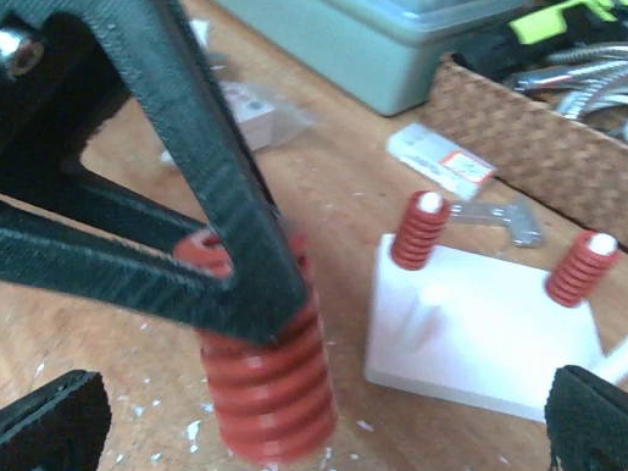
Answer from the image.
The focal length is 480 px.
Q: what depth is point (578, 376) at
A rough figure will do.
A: 84 millimetres
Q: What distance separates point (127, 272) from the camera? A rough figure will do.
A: 81 millimetres
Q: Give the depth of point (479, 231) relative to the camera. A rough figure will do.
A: 411 millimetres
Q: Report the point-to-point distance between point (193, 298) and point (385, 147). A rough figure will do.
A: 416 millimetres
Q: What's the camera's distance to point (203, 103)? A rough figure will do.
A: 70 millimetres
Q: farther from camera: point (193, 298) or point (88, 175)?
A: point (88, 175)
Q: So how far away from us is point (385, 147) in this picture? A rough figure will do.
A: 476 millimetres
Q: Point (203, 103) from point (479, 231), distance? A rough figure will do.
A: 377 millimetres
